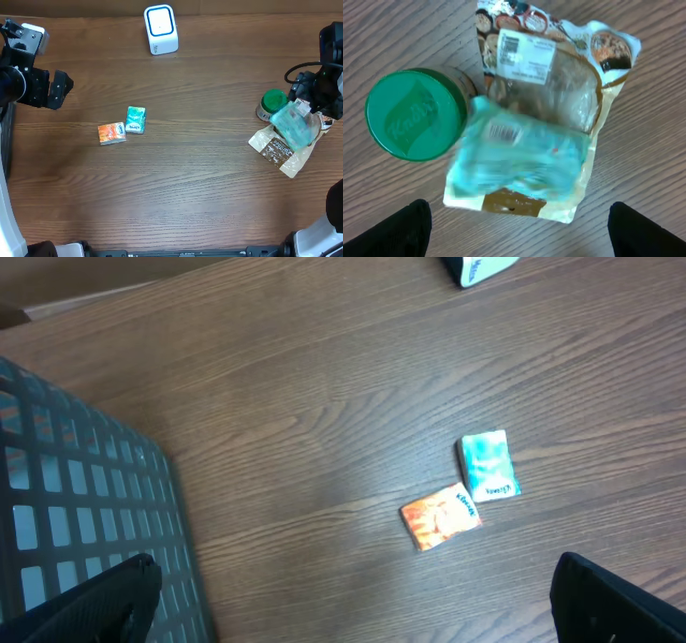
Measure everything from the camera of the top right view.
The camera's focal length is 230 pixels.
Estimate the left/right move needed to align the gripper with the green-lidded jar located at column 415, row 112. Measure in cm. Roughly is fine. Answer in JSON. Use signs: + is right.
Answer: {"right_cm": -7}
How far ahead, along the approach direction, is the blurred teal plastic-wrapped packet located at column 524, row 154 from the gripper fingers? Measure in cm. Roughly is fine. Answer in JSON.
Answer: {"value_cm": 9}
Is the robot's tool lined up with the blurred teal plastic-wrapped packet located at column 524, row 154, allowing 3.8 centimetres of error? Answer in JSON.
Answer: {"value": true}
Advance the TCP 10 centimetres along its approach direction: would it remain short of the green-lidded jar located at column 415, row 112? Answer in JSON.
Answer: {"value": false}
Q: Based on the wrist camera image, which vertical direction must the end effector shift to point directly at the green-lidded jar located at column 415, row 112? Answer in JSON.
Answer: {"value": "up"}
